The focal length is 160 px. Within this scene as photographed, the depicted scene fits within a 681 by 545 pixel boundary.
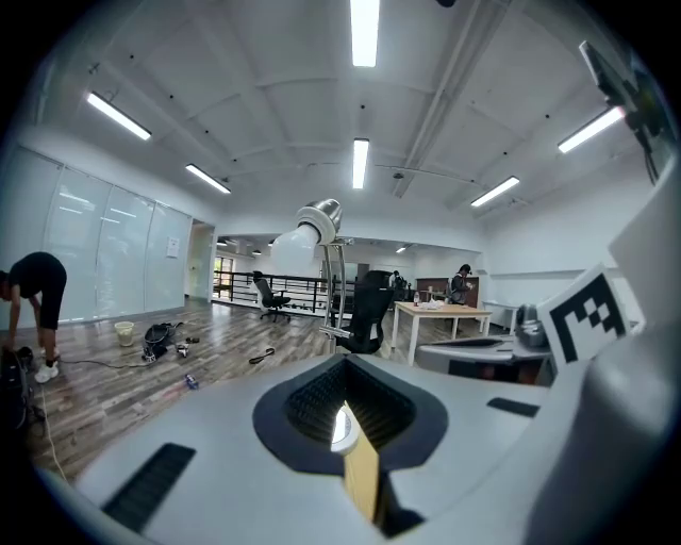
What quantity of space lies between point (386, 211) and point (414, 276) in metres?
2.54

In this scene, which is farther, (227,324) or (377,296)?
(227,324)

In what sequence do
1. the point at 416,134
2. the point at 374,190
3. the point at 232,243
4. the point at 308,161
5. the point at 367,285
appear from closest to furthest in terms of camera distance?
1. the point at 367,285
2. the point at 416,134
3. the point at 308,161
4. the point at 374,190
5. the point at 232,243

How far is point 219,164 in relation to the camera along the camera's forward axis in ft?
8.93

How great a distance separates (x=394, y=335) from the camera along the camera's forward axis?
241.9 cm

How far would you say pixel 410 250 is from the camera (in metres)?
5.20

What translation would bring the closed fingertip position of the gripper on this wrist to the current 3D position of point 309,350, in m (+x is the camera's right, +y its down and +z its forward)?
(-0.484, 1.038, 2.013)

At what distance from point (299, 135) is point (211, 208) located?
10.964 feet

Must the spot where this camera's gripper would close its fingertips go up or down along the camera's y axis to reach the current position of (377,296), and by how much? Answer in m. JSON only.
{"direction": "down", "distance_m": 0.154}

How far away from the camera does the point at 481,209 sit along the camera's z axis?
11.511 ft

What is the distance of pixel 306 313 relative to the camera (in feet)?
13.43

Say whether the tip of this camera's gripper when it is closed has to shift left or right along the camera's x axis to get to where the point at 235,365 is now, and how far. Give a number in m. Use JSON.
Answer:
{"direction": "left", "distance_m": 1.192}

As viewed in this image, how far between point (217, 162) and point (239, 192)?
152.1 centimetres

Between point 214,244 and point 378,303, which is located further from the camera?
point 214,244

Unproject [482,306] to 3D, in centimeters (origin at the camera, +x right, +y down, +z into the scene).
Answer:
(410.4, 94.7, 379.6)

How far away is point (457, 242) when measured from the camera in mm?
3833

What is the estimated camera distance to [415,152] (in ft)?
8.18

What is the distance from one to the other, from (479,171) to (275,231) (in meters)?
5.06

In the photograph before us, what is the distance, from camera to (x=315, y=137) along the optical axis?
2543mm

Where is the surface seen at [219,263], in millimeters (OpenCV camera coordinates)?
(-4267, -362, 4776)

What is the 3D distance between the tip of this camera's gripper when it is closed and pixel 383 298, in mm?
1438

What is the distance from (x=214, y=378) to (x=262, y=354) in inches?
27.51

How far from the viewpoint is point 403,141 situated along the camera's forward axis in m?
2.32

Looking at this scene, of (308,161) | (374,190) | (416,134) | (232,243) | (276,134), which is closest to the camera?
(416,134)

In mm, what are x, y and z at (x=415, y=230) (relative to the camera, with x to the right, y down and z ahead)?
(1892, -1132, 3894)

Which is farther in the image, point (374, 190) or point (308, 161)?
point (374, 190)

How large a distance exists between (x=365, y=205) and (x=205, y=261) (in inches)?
192.01
